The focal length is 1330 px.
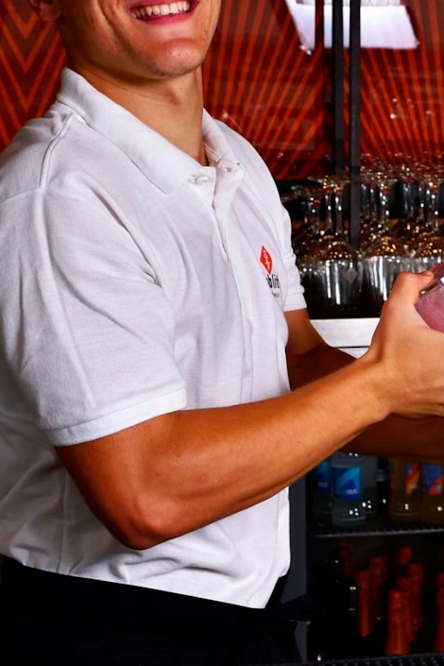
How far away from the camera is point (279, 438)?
1.21 m

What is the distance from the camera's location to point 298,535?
2.51m

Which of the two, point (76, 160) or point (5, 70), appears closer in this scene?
point (76, 160)

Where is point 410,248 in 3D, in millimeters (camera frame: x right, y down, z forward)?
(382, -170, 2672)

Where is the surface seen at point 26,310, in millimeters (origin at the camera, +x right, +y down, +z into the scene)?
(-172, -21, 1192)

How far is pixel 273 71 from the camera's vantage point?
10.5ft

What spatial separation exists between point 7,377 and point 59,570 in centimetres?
20

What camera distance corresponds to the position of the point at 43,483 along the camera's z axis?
1.34m

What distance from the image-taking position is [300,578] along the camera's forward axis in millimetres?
2531

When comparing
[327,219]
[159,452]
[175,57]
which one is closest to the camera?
[159,452]

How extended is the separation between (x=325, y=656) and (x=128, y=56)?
68.8 inches

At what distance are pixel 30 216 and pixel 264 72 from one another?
82.0 inches

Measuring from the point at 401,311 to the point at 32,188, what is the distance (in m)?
0.36

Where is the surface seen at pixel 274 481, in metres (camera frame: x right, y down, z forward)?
(0.05, 0.13, 1.22)

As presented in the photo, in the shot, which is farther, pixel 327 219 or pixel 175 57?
pixel 327 219

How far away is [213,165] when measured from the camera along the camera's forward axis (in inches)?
59.4

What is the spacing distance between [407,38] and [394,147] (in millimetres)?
275

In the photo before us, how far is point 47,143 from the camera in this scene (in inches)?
50.7

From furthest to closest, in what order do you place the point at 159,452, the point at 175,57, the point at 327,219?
1. the point at 327,219
2. the point at 175,57
3. the point at 159,452

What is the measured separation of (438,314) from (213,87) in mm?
2125

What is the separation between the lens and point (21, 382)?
120cm

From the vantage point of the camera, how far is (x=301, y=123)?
3.23 m

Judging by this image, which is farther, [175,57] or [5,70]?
[5,70]
